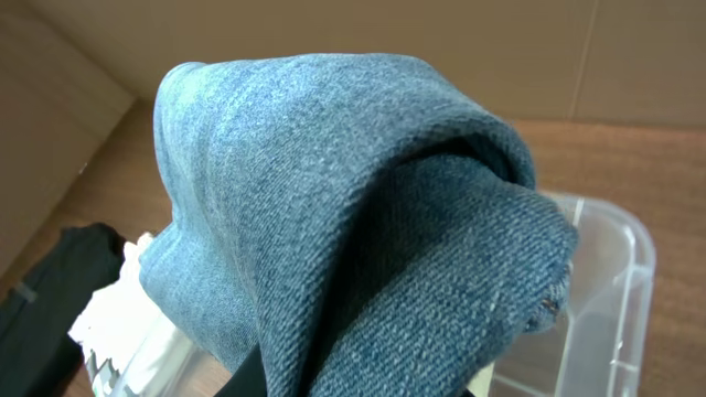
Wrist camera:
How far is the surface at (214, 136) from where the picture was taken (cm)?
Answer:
8.8 centimetres.
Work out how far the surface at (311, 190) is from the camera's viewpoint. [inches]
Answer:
2.5 inches.
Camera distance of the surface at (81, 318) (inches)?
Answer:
17.6 inches.
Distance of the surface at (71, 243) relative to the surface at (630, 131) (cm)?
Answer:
69.3 centimetres.
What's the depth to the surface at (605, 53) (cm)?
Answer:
26.9 centimetres.
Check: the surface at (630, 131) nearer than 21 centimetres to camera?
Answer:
No.
